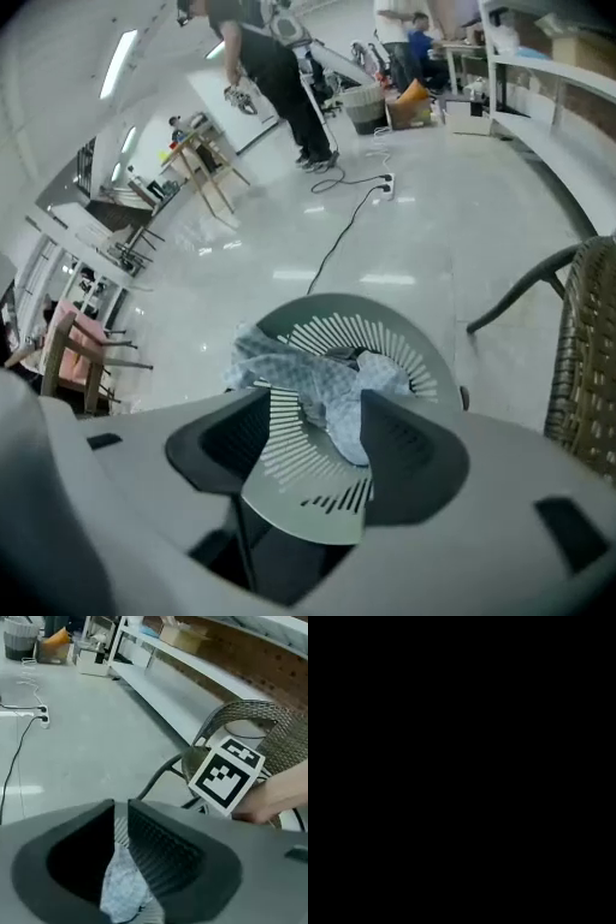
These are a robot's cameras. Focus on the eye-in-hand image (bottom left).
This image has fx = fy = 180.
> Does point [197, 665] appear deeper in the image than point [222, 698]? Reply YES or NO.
NO
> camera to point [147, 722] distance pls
5.0 feet
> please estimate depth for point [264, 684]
4.4 feet
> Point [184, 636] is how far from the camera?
3.9 feet
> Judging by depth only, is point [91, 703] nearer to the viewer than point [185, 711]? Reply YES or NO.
YES
